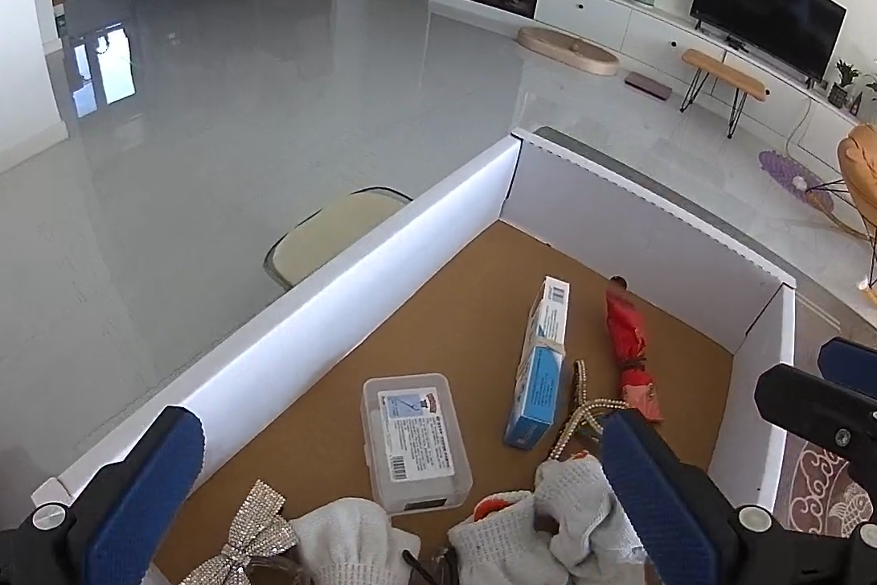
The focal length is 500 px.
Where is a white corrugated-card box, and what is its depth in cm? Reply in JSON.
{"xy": [600, 217], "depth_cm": 44.7}
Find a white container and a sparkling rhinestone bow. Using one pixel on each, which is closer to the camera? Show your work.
White container: at (416, 457), depth ≈ 28.7 cm
Sparkling rhinestone bow: at (260, 533), depth ≈ 23.8 cm
Depths: 23.8 < 28.7
Closer to the camera: sparkling rhinestone bow
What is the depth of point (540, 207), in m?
0.485
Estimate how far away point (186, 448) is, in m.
0.092
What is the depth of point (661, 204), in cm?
40.1
